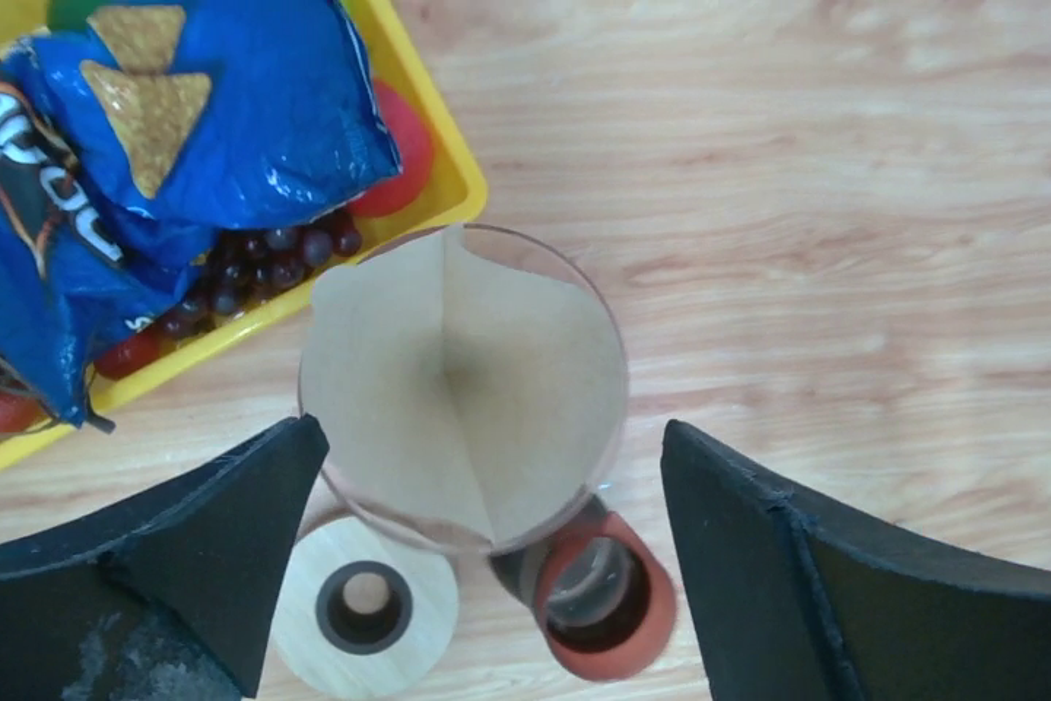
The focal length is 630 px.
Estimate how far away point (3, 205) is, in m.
0.287
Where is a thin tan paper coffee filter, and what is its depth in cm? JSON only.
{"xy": [511, 383], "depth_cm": 24.4}
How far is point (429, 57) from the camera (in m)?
0.429
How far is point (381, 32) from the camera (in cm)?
36.7
